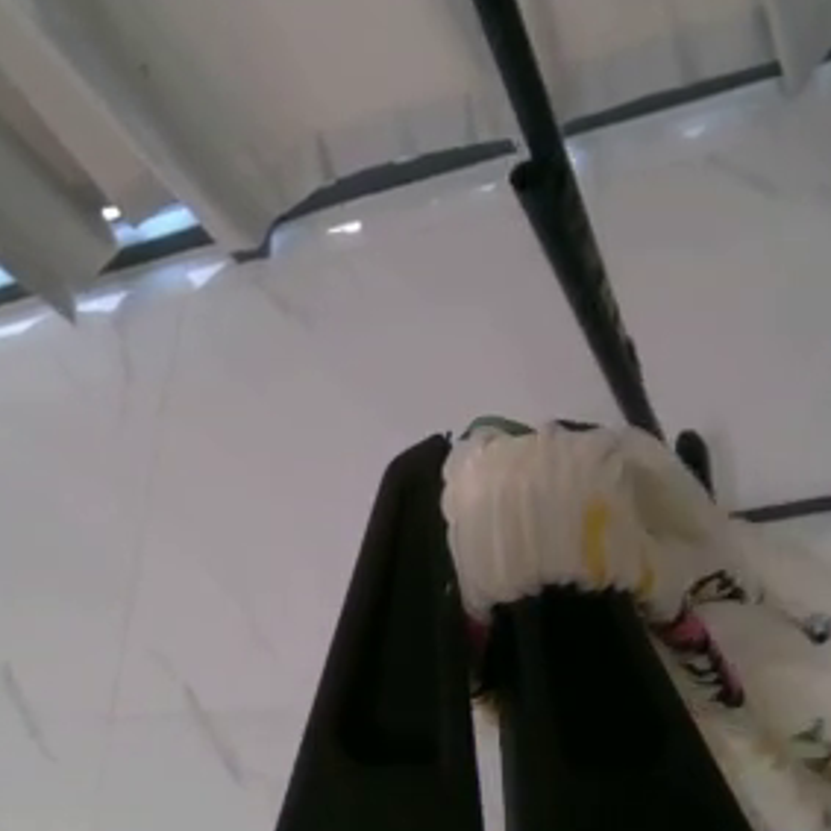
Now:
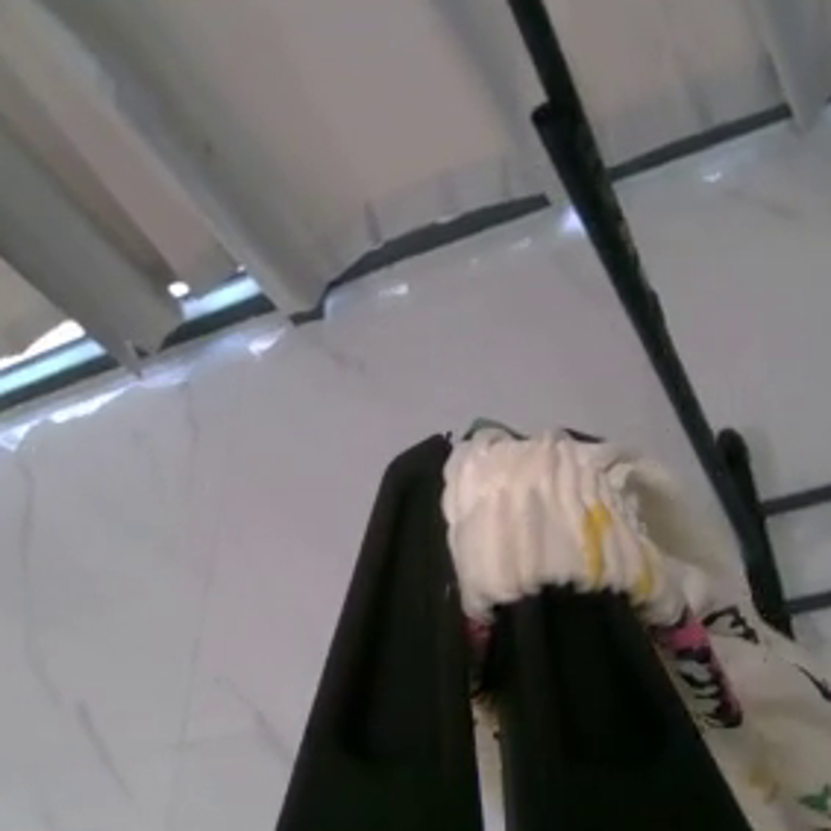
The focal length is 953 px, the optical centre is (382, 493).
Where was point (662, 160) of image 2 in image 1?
[641, 111]
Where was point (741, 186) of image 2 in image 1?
[723, 150]
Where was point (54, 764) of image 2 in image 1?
out of view
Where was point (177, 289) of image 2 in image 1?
[109, 213]
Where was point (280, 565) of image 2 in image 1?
[216, 532]
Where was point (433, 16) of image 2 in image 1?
out of view
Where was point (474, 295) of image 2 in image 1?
[431, 246]
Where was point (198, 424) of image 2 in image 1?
[131, 365]
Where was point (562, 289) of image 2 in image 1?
[525, 249]
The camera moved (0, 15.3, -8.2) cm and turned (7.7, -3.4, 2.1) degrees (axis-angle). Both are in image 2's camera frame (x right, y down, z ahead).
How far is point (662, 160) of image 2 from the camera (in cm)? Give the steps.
Same point in image 1: (641, 111)
Lens distortion: small
Without the rotation = (641, 111) rotated by (-7.7, 3.4, -2.1) degrees = (678, 238)
Parallax in y = 238 − 160 = 78 px
Pixels from centre = 238 − 493 = -255 px
Depth = (focal length × move down − pixels from centre × move ahead) ÷ parallax = (953 × 15.3 − (-255) × (-8.2)) ÷ 78 = (14580.9 − 2091) ÷ 78 = 12489.9 ÷ 78 = 160.1 cm
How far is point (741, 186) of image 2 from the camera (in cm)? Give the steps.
Same point in image 1: (723, 150)
Lens distortion: small
Without the rotation = (723, 150) rotated by (-7.7, 3.4, -2.1) degrees = (763, 270)
Parallax in y = 270 − 186 = 84 px
Pixels from centre = 270 − 493 = -223 px
Depth = (focal length × move down − pixels from centre × move ahead) ÷ parallax = (953 × 15.3 − (-223) × (-8.2)) ÷ 84 = (14580.9 − 1828.6) ÷ 84 = 12752.3 ÷ 84 = 151.8 cm
